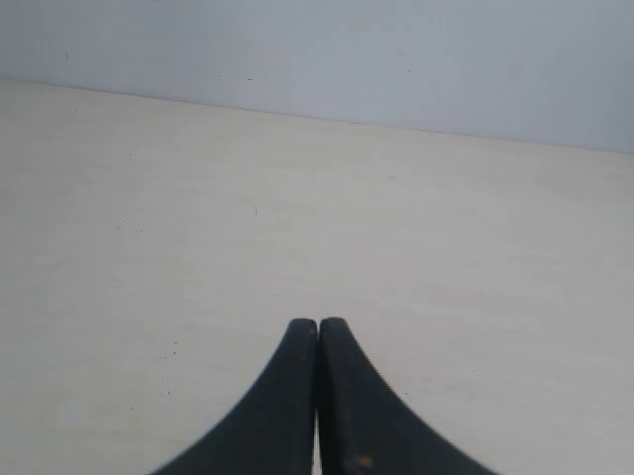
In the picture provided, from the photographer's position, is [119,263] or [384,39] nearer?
[119,263]

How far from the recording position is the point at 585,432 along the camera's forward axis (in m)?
0.306

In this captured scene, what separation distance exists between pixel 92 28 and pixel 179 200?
0.291 metres

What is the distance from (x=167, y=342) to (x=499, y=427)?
0.717 feet

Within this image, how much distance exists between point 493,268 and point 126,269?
30.8 centimetres

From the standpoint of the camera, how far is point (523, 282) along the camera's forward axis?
0.418 metres

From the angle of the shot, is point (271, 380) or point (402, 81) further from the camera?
point (402, 81)

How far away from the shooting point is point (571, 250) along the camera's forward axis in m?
0.465

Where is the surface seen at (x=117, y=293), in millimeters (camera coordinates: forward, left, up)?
(361, 146, -55)

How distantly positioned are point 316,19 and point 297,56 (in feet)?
0.164

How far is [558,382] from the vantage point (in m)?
0.335

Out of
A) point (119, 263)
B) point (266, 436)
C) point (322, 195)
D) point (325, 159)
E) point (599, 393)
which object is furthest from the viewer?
point (325, 159)

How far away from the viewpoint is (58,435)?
0.889 ft

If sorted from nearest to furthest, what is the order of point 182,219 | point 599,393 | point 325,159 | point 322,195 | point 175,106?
point 599,393
point 182,219
point 322,195
point 325,159
point 175,106

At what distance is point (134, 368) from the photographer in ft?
1.018

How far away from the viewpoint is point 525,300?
401mm

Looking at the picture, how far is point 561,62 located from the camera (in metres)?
0.585

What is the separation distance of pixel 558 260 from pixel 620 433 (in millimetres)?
175

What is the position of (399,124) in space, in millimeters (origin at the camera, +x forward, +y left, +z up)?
(647, -111, 124)

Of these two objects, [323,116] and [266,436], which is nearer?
[266,436]

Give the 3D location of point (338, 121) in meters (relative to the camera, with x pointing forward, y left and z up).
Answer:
(0.650, -0.030, 0.129)

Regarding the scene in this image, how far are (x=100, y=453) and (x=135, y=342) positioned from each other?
0.247 ft

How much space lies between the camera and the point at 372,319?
0.365m
